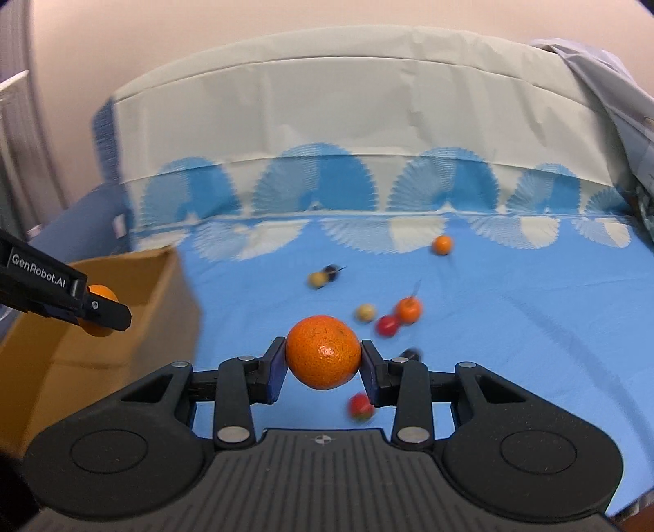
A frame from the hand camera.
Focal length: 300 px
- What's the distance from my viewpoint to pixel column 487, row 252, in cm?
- 52.8 centimetres
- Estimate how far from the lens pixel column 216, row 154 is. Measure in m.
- 0.610 metres
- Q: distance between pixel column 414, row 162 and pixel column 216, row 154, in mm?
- 430 millimetres
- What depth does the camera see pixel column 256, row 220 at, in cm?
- 67.2 centimetres
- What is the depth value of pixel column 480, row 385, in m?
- 0.081 metres
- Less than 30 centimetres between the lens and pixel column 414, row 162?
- no
